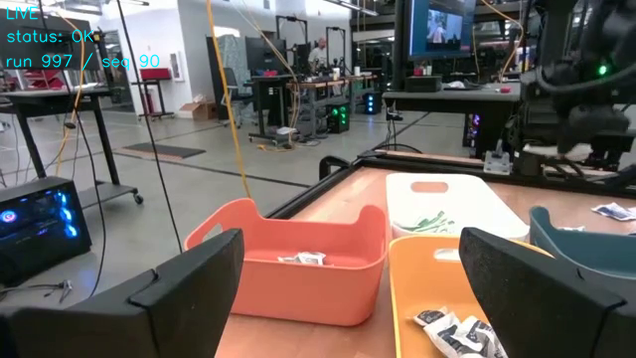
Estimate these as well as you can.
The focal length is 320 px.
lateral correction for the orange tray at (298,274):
3 cm left.
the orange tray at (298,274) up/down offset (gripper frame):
12 cm down.
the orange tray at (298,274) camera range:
29 cm.
